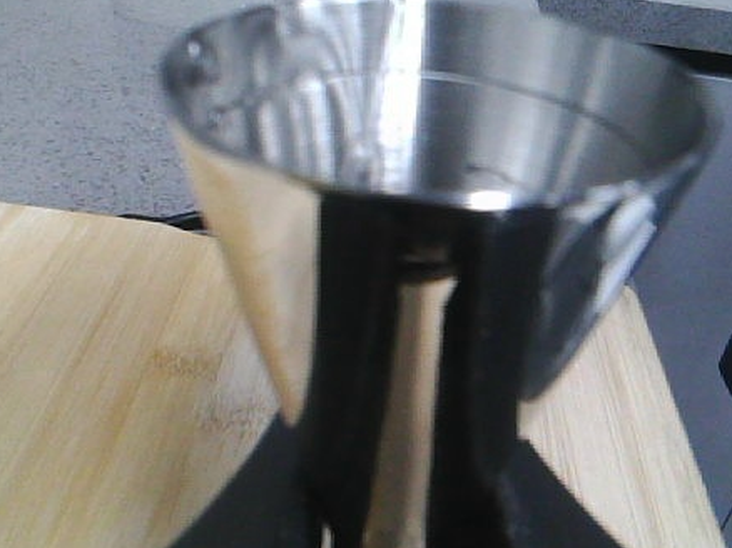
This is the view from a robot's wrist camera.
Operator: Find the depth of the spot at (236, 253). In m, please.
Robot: 0.078 meters
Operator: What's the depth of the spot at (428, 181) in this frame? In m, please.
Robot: 0.097 meters
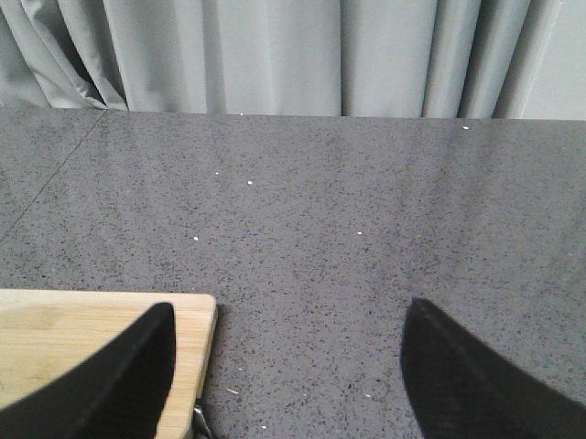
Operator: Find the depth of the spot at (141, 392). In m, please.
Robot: 0.087 meters
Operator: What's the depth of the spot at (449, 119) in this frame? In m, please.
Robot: 0.620 meters
